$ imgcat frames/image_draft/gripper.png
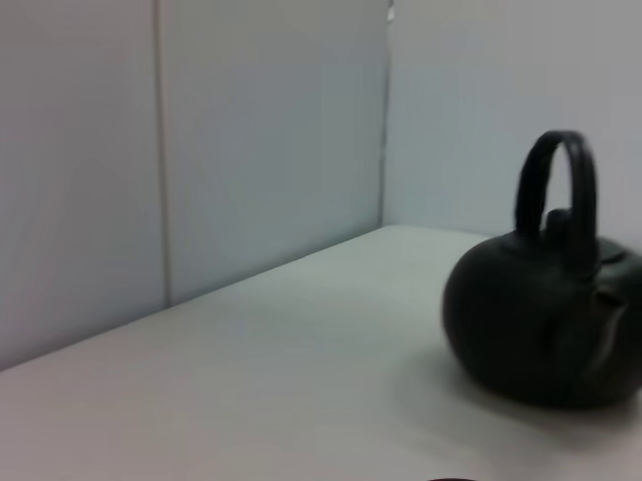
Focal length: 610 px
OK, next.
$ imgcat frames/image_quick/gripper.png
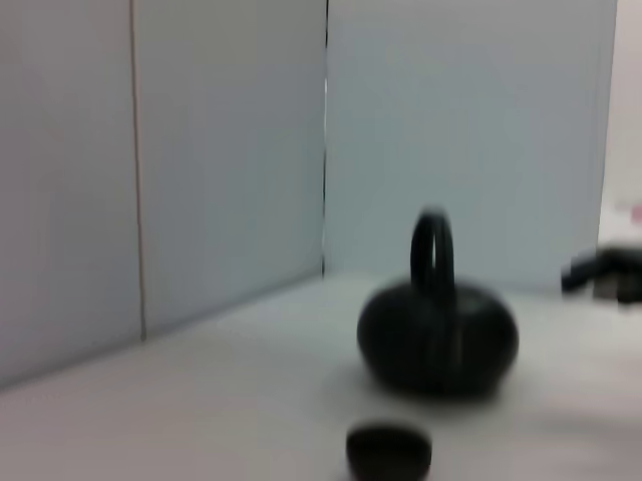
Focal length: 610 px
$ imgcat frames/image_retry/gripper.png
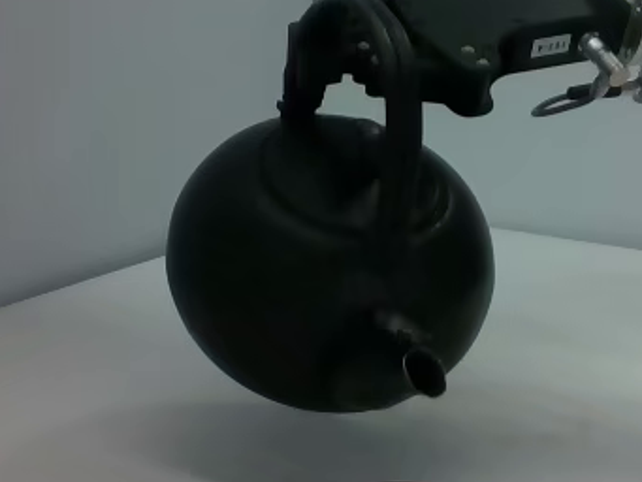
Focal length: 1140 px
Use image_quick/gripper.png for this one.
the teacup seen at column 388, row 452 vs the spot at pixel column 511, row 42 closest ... the teacup seen at column 388, row 452
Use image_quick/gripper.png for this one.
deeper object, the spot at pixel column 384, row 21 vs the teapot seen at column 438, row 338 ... the spot at pixel column 384, row 21
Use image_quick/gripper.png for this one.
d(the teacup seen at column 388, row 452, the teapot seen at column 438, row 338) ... 103 mm
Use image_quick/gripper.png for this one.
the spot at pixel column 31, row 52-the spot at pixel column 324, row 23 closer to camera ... the spot at pixel column 31, row 52
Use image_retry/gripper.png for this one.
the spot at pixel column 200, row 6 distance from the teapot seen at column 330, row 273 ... 462 mm
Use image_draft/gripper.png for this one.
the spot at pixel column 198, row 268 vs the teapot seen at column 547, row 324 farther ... the spot at pixel column 198, row 268
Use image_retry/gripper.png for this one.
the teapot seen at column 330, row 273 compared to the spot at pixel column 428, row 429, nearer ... the teapot seen at column 330, row 273
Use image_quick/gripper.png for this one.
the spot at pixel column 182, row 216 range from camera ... 686 mm
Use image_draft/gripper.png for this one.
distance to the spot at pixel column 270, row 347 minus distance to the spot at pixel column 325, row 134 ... -258 mm
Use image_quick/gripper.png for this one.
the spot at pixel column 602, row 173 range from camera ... 805 mm
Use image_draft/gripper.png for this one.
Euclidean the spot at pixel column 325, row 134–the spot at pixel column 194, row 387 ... 395 mm
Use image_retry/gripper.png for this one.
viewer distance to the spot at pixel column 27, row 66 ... 658 mm
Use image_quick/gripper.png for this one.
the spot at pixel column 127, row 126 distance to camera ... 607 mm
